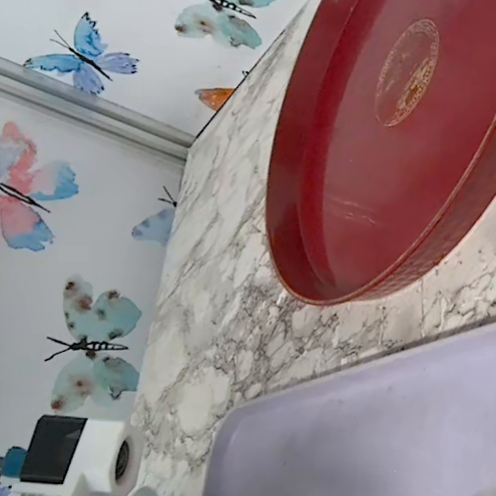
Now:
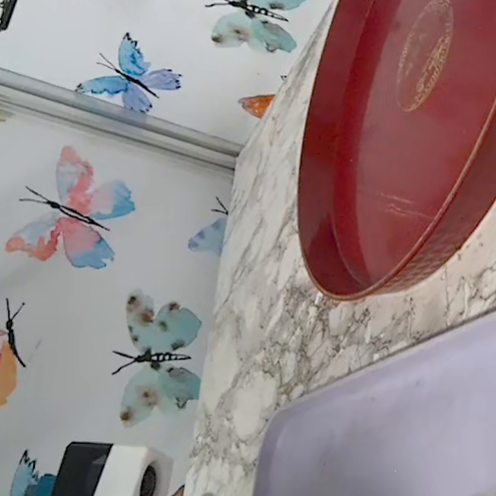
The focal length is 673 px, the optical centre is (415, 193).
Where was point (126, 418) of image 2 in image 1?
[57, 406]
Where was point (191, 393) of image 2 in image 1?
[128, 384]
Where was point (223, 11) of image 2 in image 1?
[190, 1]
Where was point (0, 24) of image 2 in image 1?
out of view
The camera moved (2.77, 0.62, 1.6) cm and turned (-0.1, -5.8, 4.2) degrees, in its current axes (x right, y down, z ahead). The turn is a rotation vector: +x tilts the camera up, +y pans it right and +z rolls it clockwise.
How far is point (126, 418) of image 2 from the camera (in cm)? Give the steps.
Match in image 1: (57, 406)
Lens distortion: small, but non-square pixels can throw off triangulation
Depth: about 78.0 cm
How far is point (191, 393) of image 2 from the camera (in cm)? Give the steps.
Match in image 1: (128, 384)
Lens distortion: small, but non-square pixels can throw off triangulation
Depth: about 82.5 cm
